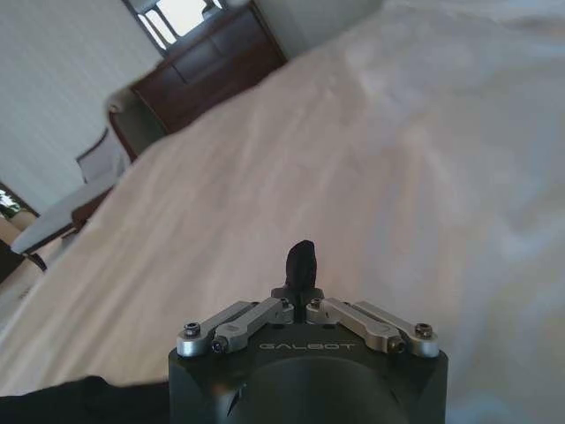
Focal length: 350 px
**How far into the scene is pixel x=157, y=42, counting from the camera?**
2.89 m.

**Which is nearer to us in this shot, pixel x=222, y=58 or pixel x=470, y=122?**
Pixel x=470, y=122.

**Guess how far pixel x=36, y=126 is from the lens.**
3.33 m.

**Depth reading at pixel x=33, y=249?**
3.18 m.

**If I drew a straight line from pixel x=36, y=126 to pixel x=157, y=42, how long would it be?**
1.53 m.

